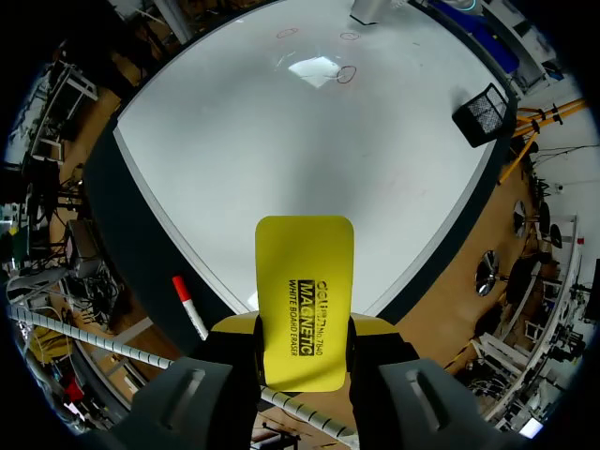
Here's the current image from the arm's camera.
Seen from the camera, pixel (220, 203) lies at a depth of 23.0 cm.
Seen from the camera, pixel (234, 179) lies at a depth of 23.0 cm.
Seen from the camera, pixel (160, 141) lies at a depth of 22.5 cm.
